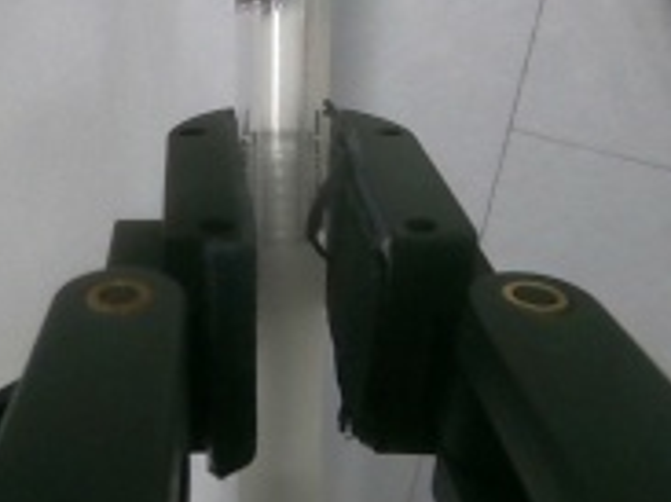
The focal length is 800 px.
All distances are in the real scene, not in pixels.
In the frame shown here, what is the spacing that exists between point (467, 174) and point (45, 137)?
7.7 centimetres

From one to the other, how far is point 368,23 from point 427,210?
0.07m

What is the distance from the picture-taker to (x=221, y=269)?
0.08 metres

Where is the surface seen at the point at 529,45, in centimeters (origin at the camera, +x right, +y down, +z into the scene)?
(3.4, -3.7, 14.9)

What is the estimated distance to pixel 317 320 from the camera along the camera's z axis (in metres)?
0.10

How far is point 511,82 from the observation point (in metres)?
0.15

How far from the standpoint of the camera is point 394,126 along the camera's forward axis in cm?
10.6

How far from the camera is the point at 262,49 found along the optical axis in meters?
0.09

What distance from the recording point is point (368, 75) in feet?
0.48

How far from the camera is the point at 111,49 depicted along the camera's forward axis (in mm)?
144

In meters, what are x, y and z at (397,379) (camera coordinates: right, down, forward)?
(0.006, 0.014, 0.089)

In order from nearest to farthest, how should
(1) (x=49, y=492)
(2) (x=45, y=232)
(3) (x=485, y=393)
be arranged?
(1) (x=49, y=492)
(3) (x=485, y=393)
(2) (x=45, y=232)

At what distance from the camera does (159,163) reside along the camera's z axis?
0.14m

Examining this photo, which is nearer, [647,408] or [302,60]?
[647,408]

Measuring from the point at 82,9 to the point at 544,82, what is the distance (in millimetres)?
85

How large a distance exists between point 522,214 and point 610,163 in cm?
1.8

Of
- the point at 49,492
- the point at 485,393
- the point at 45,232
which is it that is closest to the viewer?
the point at 49,492

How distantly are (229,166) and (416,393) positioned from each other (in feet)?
0.11

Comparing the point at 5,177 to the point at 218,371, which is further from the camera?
the point at 5,177

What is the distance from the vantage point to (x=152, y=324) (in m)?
0.07

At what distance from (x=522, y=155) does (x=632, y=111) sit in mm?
21

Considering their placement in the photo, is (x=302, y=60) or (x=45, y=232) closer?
(x=302, y=60)

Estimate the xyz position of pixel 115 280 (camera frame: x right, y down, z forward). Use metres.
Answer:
(-0.023, 0.003, 0.080)
